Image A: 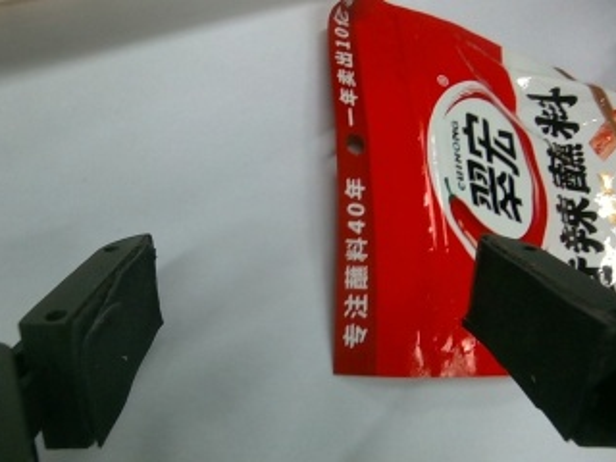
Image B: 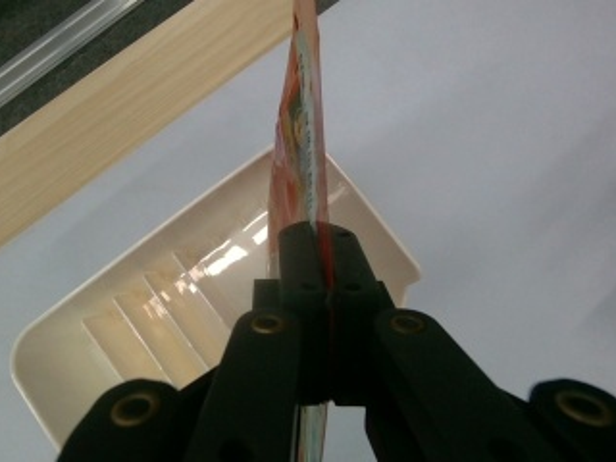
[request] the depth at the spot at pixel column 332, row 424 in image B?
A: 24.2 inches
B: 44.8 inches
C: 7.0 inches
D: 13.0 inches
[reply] D
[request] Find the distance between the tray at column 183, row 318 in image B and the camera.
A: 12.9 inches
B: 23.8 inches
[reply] A
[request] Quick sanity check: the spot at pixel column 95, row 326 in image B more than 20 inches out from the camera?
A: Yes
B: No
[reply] B
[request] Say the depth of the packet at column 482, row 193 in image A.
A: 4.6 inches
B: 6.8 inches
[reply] B
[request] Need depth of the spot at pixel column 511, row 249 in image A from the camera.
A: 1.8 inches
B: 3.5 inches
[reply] B
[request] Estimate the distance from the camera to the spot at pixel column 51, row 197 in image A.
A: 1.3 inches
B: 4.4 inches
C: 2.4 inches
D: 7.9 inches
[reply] B
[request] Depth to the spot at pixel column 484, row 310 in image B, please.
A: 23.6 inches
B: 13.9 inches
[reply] B
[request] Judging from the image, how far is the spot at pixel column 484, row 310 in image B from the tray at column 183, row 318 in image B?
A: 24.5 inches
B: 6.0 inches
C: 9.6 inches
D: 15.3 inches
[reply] C
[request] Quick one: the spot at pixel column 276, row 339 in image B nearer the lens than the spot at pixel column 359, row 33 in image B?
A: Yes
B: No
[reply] A
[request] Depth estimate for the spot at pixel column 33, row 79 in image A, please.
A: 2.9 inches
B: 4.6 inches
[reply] B
